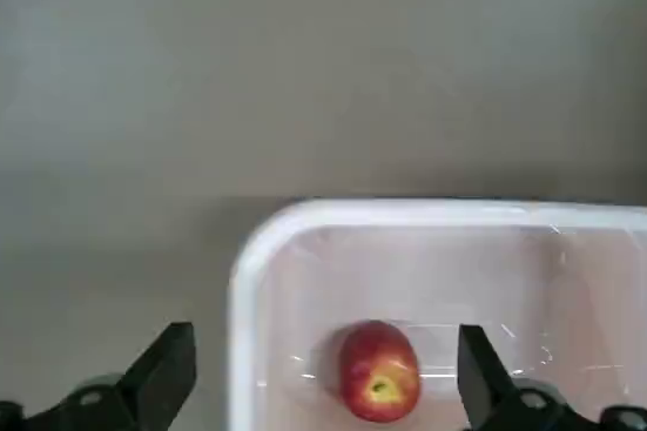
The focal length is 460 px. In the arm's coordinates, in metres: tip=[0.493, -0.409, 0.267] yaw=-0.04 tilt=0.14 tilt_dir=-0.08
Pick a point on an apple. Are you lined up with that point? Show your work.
Apple: pixel (378, 365)
Where the gripper would land: (307, 201)
Gap right in the image ≈ 0.054 m
Gap up in the image ≈ -0.129 m
Image right, in the arm's axes = (cos(yaw), sin(yaw)) = (cos(-0.04), sin(-0.04)) = (0.999, -0.040)
Image up, in the arm's axes = (-sin(yaw), cos(yaw)) = (0.040, 0.999)
Move = gap right × image right + gap up × image up = 0.054 × (0.999, -0.040) + (-0.129) × (0.040, 0.999) = (0.049, -0.131) m
New position = tip + move = (0.493, -0.409) + (0.049, -0.131) = (0.542, -0.540) m
Distance to move = √(0.049² + (-0.131)²) = 0.140 m
Lined up (within 0.02 m)? 0.140 ≥ 0.02, so no
